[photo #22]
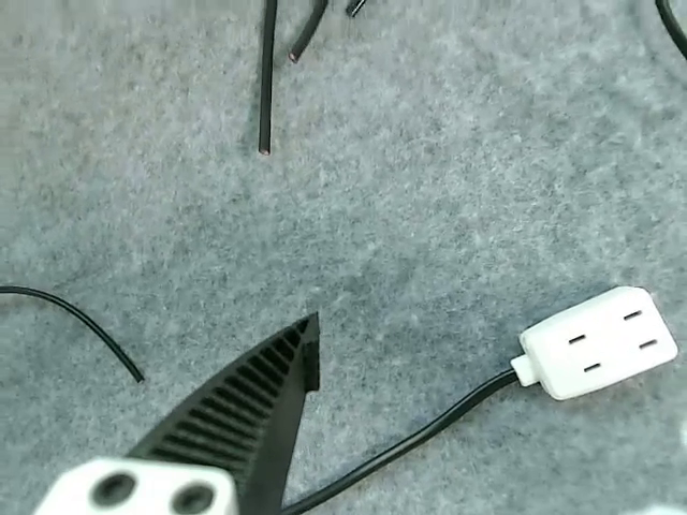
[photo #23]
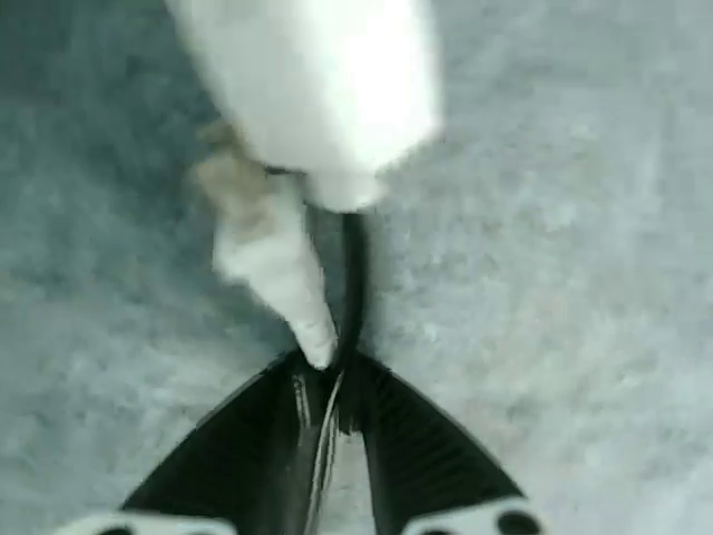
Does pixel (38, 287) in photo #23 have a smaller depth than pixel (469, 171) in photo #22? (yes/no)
Yes.
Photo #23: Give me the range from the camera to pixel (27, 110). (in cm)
Approx. 9.7 centimeters.
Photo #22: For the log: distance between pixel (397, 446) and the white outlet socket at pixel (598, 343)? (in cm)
Approx. 9.0 centimeters.
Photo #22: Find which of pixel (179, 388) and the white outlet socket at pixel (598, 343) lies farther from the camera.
Pixel (179, 388).
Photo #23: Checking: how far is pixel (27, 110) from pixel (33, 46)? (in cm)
Approx. 1.3 centimeters.
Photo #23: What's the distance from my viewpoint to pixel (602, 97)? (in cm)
Approx. 9.3 centimeters.
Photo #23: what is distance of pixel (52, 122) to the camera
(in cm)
Approx. 9.8 centimeters.
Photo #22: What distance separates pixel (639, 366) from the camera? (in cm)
Approx. 18.1 centimeters.
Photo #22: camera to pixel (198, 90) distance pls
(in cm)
Approx. 23.8 centimeters.
